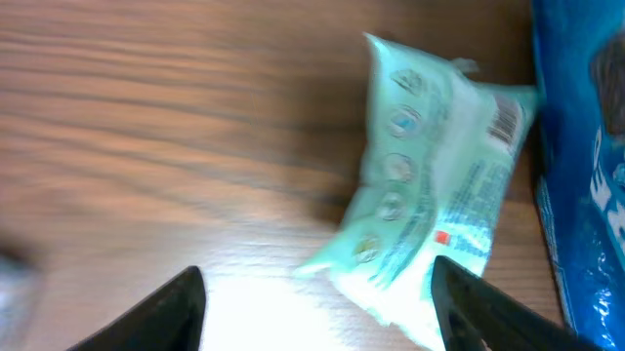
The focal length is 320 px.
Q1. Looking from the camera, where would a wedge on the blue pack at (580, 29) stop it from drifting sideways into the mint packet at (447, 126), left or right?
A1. left

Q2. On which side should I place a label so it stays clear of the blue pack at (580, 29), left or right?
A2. left

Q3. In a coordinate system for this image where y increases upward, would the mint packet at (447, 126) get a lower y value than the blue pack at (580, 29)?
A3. yes

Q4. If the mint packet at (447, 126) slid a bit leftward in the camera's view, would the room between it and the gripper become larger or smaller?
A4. smaller

